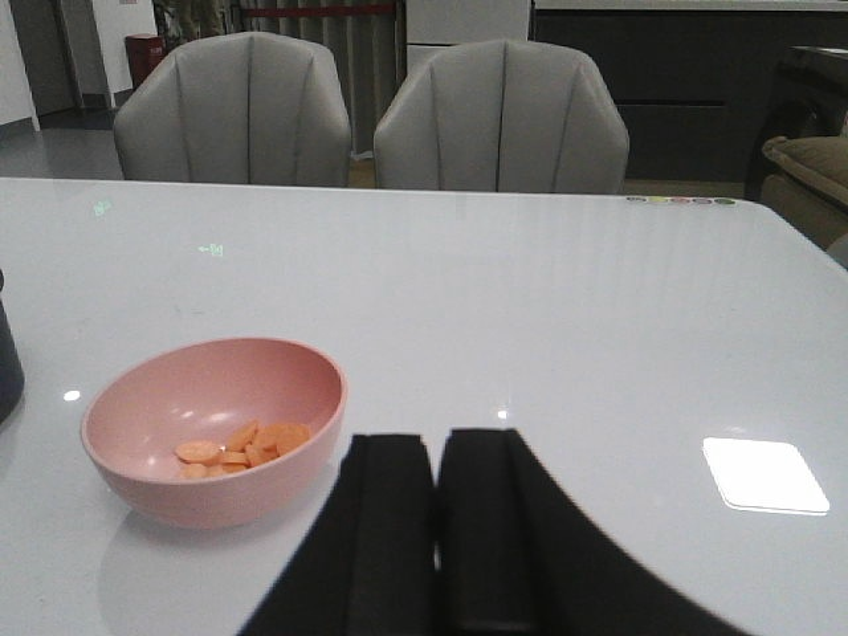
**How much more must the gripper move forward for its fingers to be level with the pink bowl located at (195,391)? Report lengths in metres.**
Approximately 0.257 metres

**Estimate how far the pink bowl sits to the left or right of the gripper tips. Report lengths in metres.**
Left by 0.143 metres

